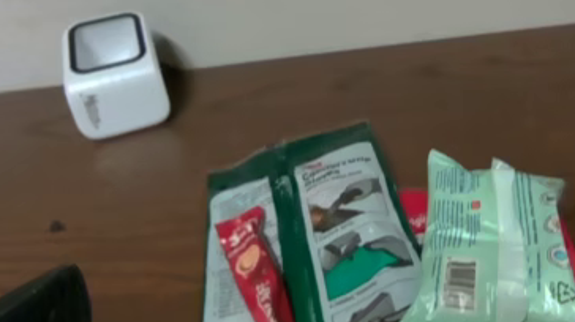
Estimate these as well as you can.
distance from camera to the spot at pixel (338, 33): 23.1 inches.
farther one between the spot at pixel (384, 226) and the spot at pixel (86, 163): The spot at pixel (86, 163).
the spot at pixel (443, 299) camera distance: 9.0 inches.
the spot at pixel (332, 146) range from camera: 15.1 inches.
